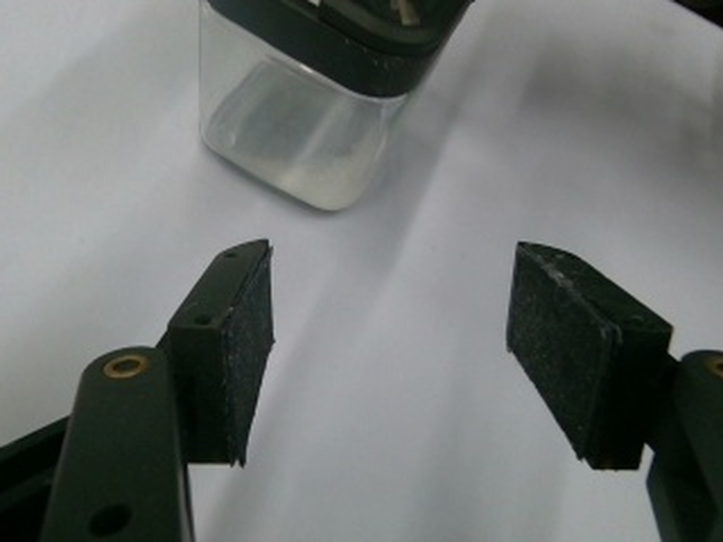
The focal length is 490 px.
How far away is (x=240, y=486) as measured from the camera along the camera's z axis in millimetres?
149

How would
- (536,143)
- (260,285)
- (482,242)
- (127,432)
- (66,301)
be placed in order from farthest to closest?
(536,143)
(482,242)
(66,301)
(260,285)
(127,432)

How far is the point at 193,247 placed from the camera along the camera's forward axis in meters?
0.18

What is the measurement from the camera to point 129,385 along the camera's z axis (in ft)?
0.21

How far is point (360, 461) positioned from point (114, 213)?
0.405ft

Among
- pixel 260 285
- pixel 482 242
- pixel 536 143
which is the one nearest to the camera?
pixel 260 285

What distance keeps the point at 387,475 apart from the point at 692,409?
116 millimetres

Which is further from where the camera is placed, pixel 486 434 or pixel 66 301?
pixel 486 434

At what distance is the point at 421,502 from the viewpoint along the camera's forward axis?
163mm

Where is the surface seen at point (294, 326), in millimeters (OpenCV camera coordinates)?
(-24, 20, 176)

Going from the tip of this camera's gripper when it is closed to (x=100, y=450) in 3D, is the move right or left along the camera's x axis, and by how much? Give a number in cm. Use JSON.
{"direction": "left", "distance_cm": 3.5}

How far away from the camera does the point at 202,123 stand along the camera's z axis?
18.3 centimetres

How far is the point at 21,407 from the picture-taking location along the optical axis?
0.14 meters

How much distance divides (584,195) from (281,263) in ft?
0.52

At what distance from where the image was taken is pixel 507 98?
26.3 cm

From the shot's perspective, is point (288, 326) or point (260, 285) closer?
point (260, 285)

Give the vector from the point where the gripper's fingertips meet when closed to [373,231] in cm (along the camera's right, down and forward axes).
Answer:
(-0.1, -1.8, 9.1)

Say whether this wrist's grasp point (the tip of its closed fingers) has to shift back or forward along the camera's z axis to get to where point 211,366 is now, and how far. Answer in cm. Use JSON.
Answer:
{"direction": "back", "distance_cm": 4.0}

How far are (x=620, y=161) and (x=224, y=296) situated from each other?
0.837 feet

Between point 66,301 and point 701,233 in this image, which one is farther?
point 701,233

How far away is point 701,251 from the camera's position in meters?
0.26

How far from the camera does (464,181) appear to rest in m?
0.23

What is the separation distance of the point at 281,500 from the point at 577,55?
29.1cm

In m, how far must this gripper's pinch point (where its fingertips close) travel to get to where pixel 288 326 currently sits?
0.07

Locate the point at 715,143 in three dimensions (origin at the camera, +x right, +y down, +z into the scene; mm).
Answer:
(212, -77, 300)

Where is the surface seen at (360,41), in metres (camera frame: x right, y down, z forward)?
(0.000, -0.059, 0.126)
